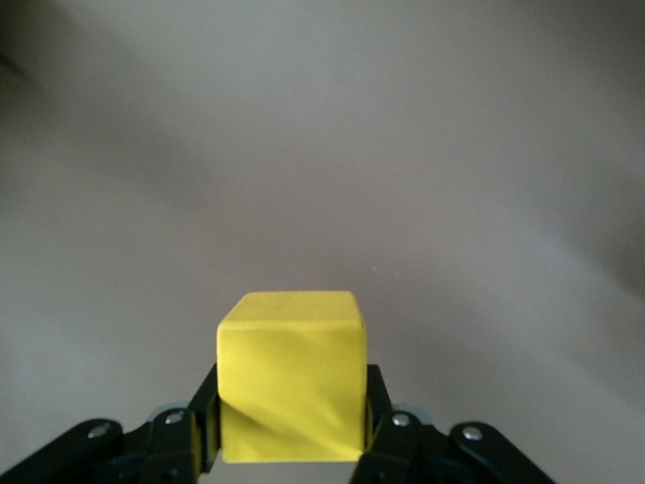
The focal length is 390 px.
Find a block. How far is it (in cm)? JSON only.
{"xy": [292, 348], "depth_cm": 13.1}
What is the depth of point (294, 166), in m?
0.43
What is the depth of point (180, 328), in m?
0.49
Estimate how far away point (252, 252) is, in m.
0.46
